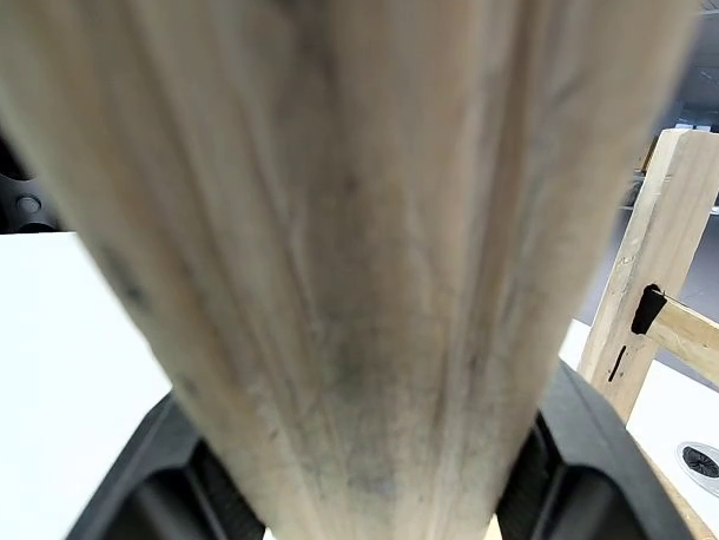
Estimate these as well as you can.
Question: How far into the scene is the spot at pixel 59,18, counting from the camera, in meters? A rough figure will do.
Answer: Approximately 0.04 meters.

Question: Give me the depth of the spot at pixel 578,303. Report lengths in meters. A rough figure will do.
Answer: I'd say 0.05 meters.

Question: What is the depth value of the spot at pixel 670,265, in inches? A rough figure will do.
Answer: Roughly 8 inches from the viewpoint.

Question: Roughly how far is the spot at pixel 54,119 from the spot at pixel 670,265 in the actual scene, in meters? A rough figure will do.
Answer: Around 0.28 meters.

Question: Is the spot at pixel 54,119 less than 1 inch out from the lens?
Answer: No

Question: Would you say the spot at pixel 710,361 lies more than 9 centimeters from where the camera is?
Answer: Yes

